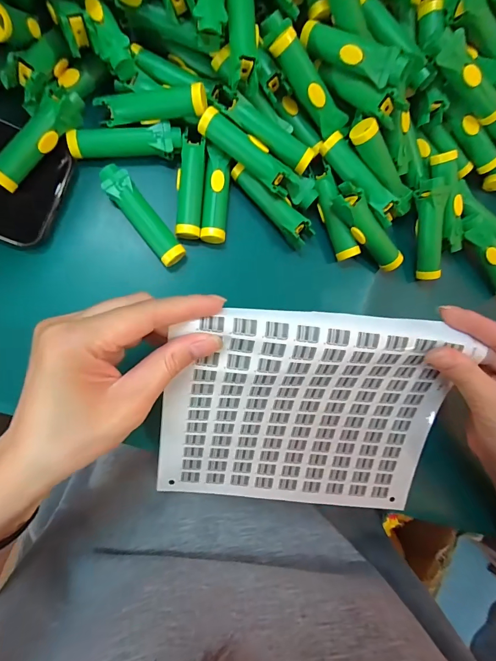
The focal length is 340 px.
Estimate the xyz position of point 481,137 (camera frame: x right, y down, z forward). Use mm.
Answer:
(193, -160, 283)

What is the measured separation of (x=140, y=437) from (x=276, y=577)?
0.463 feet

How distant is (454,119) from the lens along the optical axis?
0.925 ft

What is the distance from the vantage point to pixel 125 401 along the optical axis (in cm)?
18.1

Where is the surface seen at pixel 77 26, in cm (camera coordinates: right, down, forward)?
(-11.0, -19.6, 22.0)

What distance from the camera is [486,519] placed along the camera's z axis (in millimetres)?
304

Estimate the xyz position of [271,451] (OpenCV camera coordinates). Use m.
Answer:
(0.018, 0.095, 0.270)

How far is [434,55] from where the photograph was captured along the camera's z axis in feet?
0.804

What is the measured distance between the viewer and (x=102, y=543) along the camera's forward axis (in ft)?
0.992

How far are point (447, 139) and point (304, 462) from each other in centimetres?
29.5

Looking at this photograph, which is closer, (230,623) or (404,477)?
(230,623)

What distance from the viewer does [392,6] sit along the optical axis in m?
0.257

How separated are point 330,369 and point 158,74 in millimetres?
255

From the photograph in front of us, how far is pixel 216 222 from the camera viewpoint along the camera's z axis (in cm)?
26.4

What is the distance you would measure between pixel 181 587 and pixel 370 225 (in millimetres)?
288

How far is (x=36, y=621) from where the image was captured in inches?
8.76

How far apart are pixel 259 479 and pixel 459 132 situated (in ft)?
1.096

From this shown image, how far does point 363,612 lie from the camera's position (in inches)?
8.67

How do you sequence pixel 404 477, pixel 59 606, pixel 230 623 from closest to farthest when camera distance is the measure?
1. pixel 230 623
2. pixel 59 606
3. pixel 404 477

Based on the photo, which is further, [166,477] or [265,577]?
[166,477]

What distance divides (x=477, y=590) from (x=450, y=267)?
716 millimetres

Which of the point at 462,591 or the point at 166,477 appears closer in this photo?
the point at 166,477

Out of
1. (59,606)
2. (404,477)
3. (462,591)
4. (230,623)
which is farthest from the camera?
(462,591)
